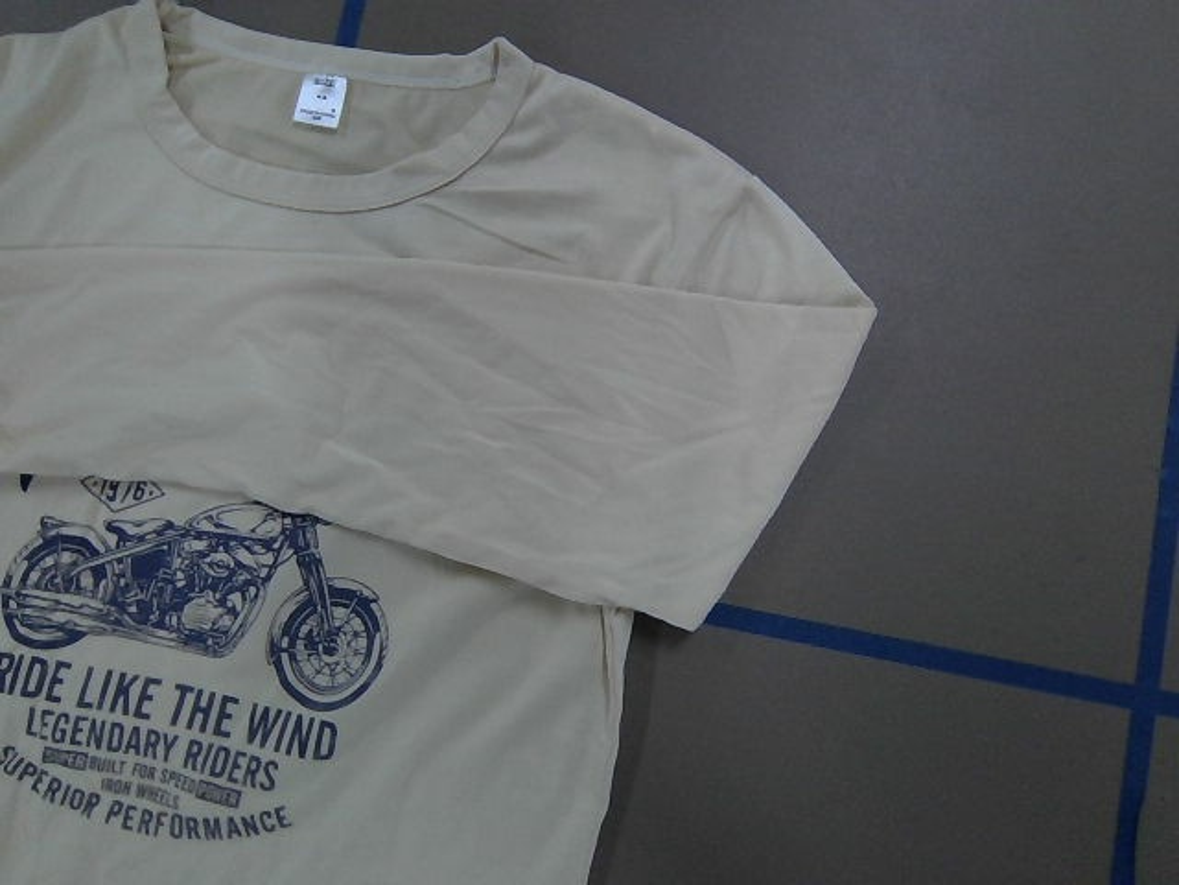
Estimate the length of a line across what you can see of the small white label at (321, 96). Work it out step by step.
Real size ≈ 2.6 cm
Edges: (315, 126), (326, 73)
Apparent size = √((326 − 315)² + (126 − 73)²) = 54 px
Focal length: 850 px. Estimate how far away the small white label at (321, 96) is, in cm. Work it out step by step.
Depth = focal length × real size / apparent size = 850 × 2.6 / 54 = 40.9 cm
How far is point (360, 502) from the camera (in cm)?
36.4
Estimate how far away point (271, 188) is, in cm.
39.4
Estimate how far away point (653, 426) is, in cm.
36.7
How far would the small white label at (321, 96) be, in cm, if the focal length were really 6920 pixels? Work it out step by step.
Depth = focal length × real size / apparent size = 6920 × 2.6 / 54 = 333.2 cm
